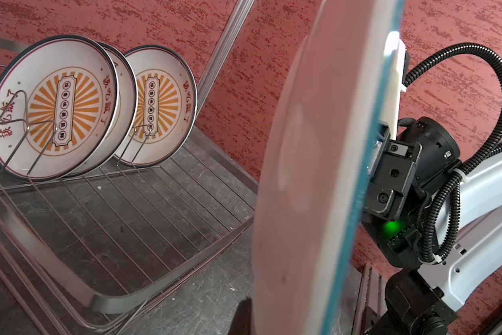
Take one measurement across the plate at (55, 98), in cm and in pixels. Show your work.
Physical size ≈ 17.6 cm
Opposite edges: (52, 37), (52, 178)
Size in the image = 178 - 37 = 141 px
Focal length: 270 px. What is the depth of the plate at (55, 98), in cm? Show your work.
Distance = focal length · physical size / size in the image = 270 · 17.6 / 141 = 33.7 cm
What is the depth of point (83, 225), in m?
0.338
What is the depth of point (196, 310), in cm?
33.0
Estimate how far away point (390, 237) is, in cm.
29.6
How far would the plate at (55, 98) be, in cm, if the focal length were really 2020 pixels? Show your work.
Distance = focal length · physical size / size in the image = 2020 · 17.6 / 141 = 252.1 cm
